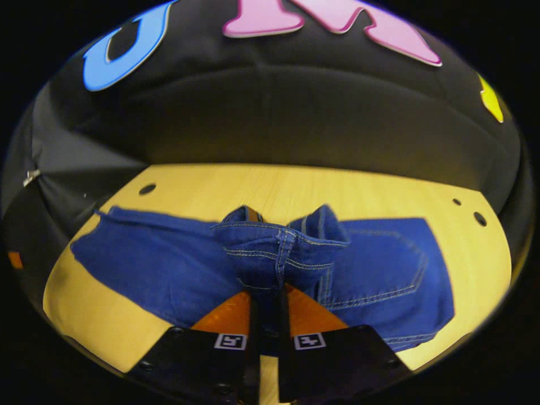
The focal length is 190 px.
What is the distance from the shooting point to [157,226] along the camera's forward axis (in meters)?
0.257

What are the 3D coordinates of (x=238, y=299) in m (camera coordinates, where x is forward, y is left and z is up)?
(0.109, 0.022, -0.078)

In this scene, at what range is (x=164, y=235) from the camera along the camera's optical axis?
244 mm

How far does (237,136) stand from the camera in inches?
16.57

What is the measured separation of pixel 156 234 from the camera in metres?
0.246

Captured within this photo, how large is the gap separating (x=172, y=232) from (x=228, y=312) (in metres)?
0.208

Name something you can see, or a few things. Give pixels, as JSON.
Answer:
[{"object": "waist", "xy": [277, 247]}]

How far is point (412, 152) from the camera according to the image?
34.8 cm

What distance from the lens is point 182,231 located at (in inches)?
9.82

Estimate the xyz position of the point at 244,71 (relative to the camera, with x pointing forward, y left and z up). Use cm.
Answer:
(27.4, 4.8, 30.8)

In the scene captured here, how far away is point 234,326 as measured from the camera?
0.070 m

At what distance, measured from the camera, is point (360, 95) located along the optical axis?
27.2cm
